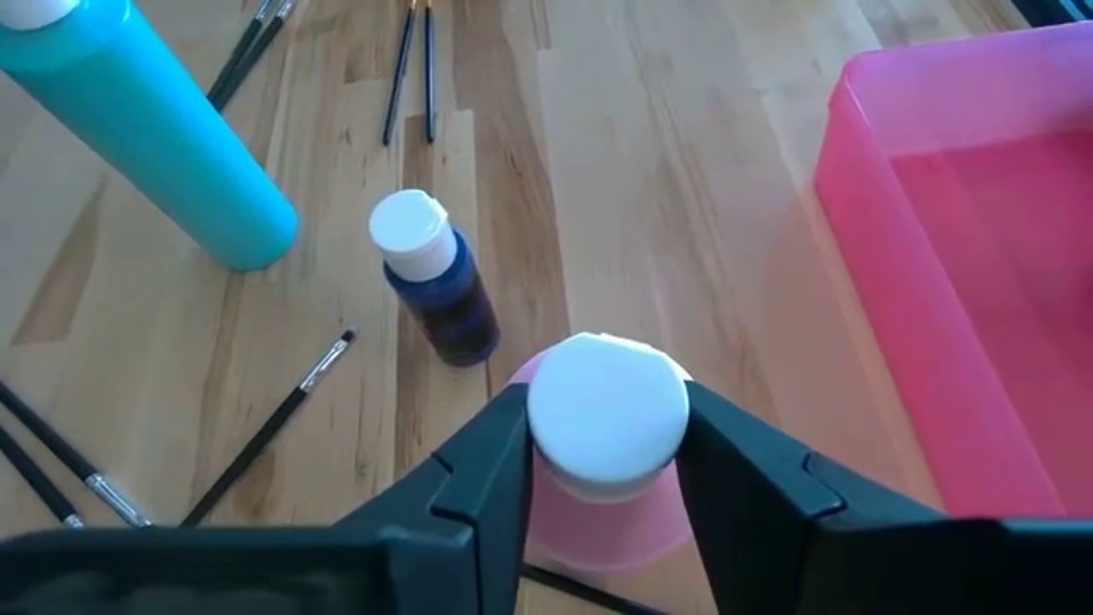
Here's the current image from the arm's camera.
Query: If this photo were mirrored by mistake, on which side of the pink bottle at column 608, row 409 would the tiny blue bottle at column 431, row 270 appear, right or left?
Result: Right.
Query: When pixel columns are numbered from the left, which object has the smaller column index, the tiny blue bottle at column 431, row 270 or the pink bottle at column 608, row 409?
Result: The tiny blue bottle.
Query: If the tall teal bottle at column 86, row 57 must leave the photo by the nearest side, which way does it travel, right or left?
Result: Left.
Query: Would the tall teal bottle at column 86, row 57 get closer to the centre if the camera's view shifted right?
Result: No.
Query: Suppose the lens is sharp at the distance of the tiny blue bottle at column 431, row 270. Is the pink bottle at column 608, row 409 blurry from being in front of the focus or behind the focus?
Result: In front of the focus.
